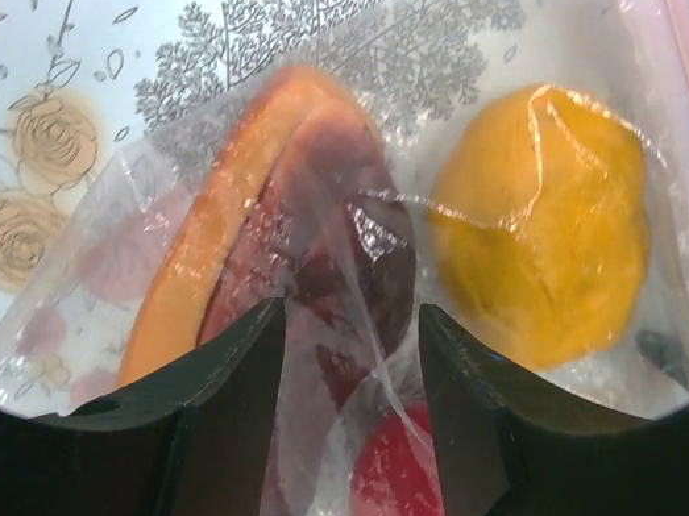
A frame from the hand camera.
### is the surface at (294, 270) further away than 24 centimeters from cam
Write 1 for yes and 0 for no.
0

### distance from camera to the surface at (672, 37)? Use centimetres.
16.8

### How far is the surface at (240, 79) from me, looking through this camera? Use centimetres.
16.7

### Calculate the distance from the surface at (532, 292) to the surface at (513, 279). Use centimetres.
0.6

### What's the distance from my viewpoint to the surface at (532, 292)? Use centimetres.
13.5

